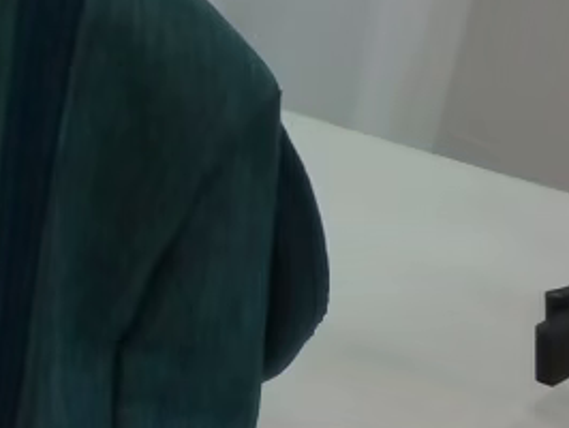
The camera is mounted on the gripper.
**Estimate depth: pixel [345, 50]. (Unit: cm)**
122.8 cm.

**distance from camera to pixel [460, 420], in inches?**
20.7 in.

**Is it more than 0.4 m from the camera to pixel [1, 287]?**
No.

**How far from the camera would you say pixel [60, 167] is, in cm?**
24.1 cm.

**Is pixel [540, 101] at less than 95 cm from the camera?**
No.

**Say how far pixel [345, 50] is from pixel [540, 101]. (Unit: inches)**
13.5 in.

